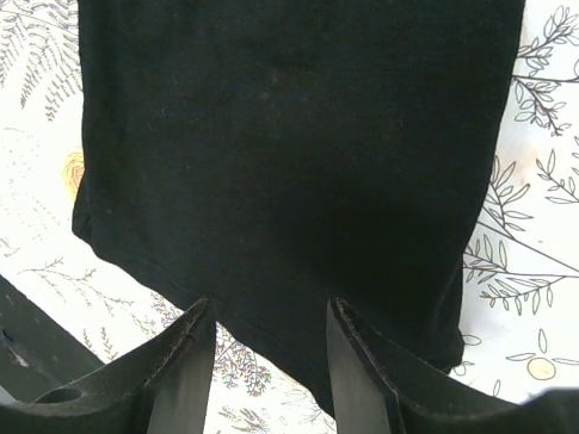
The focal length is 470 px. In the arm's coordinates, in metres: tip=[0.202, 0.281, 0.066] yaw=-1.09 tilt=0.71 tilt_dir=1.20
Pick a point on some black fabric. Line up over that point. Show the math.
Black fabric: pixel (291, 113)
Where the gripper would land: (327, 264)
Offset right in the picture ≈ -0.015 m
Offset up in the picture ≈ 0.056 m
Picture right, in the arm's axes = (cos(yaw), sin(yaw)) = (cos(-1.09), sin(-1.09)) = (0.462, -0.887)
Picture up, in the arm's axes = (-sin(yaw), cos(yaw)) = (0.887, 0.462)
Move = offset right × picture right + offset up × picture up = -0.015 × (0.462, -0.887) + 0.056 × (0.887, 0.462) = (0.043, 0.039) m
Goal = tip + move = (0.202, 0.281) + (0.043, 0.039) = (0.245, 0.320) m
Distance to move = √(0.043² + 0.039²) = 0.058 m
Lined up already (within 0.02 m)? 0.058 ≥ 0.02, so no
